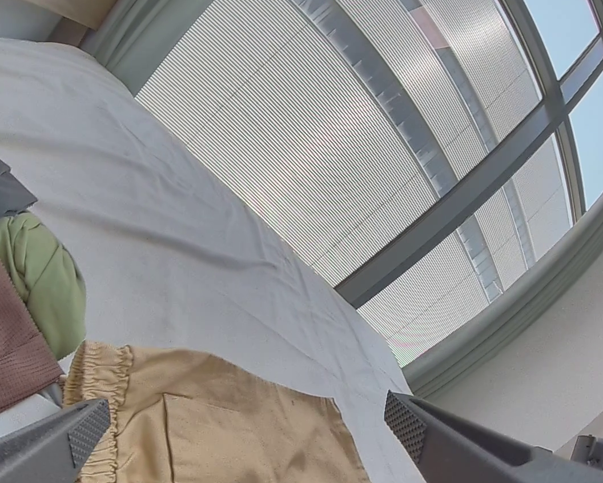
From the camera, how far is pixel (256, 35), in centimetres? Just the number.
98
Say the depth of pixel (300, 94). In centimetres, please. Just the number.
111
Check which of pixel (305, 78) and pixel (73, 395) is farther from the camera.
pixel (305, 78)
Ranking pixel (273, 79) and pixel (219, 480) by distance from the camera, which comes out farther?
pixel (273, 79)
